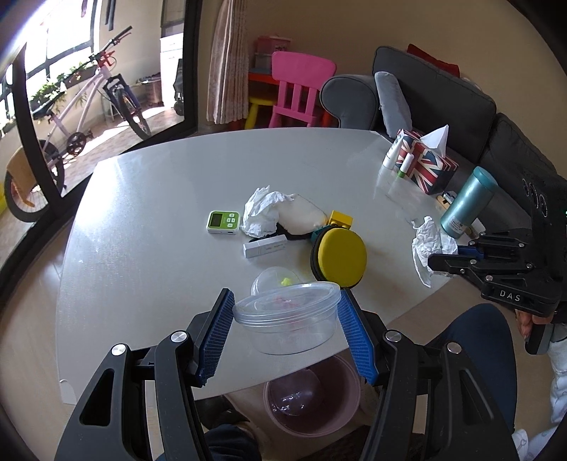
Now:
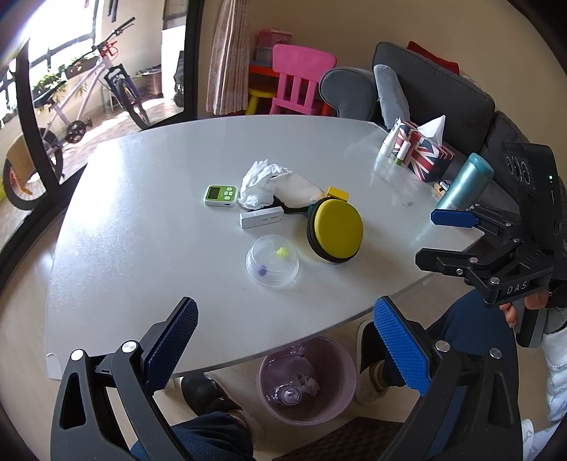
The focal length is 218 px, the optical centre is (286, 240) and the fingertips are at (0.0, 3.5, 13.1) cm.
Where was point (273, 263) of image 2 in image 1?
[277, 294]
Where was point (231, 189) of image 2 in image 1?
[233, 215]
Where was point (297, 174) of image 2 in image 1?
[300, 197]
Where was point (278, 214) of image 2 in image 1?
[282, 243]
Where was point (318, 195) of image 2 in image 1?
[322, 221]
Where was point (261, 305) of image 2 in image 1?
[267, 335]
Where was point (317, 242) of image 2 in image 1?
[321, 274]
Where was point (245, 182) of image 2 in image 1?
[247, 209]
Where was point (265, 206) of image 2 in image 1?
[268, 235]
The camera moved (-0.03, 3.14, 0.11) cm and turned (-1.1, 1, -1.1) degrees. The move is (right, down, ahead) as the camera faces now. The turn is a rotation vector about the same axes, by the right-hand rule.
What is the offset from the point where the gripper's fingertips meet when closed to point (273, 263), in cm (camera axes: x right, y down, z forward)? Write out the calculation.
Match in image 1: (277, 294)
Lens distortion: small
With the camera's turn undone = (277, 294) rotated by (1.1, -1, 1.1) degrees = (272, 289)
Disparity in y = 289 - 263 = 26 px
Pixels from centre = 289 - 240 = 49 px
Depth = (focal length · move down - pixels from centre · move ahead) / disparity = (218 · 3.14 - 49 · 0.11) / 26 = (684.52 - 5.39) / 26 = 679.13 / 26 = 26.1 cm
Right of the camera = (x - centre x) · depth / focal length = (273 - 286) · 26.1 / 218 = -1.6 cm
Down from the camera = (y - centre y) · depth / focal length = (263 - 240) · 26.1 / 218 = 2.8 cm
From the fingertips = (right, down, depth) - fingertips = (-1.6, 2.8, 26.1) - (0.0, 3.5, 13.1) = (-1.6, -0.7, 13.0) cm
Between the fingers? no
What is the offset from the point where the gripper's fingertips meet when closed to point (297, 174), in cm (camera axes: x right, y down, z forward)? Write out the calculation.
Match in image 1: (300, 197)
Lens distortion: too large to triangulate
Estimated depth ≈ 34.1 cm
Right of the camera ≈ 1.7 cm
Down from the camera ≈ -10.7 cm
From the fingertips = (right, down, depth) - fingertips = (1.7, -10.7, 34.1) - (0.0, 3.5, 13.1) = (1.7, -14.2, 21.0) cm
Between the fingers? no
